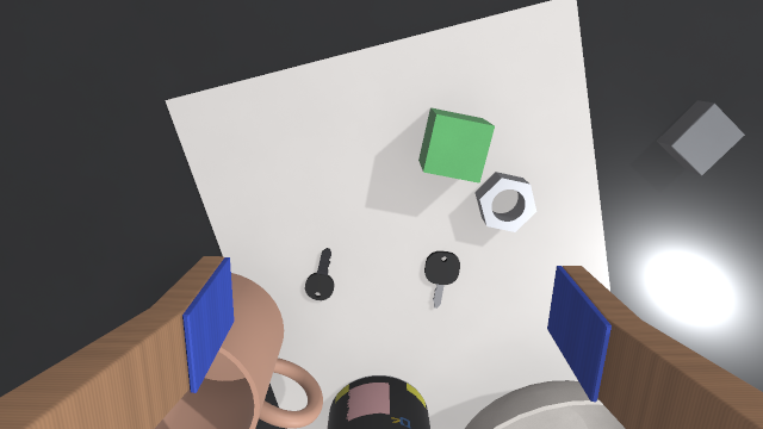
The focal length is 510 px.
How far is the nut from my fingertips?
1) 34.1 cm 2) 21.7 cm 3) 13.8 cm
2
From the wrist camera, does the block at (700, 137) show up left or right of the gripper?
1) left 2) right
2
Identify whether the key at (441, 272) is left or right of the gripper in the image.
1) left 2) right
2
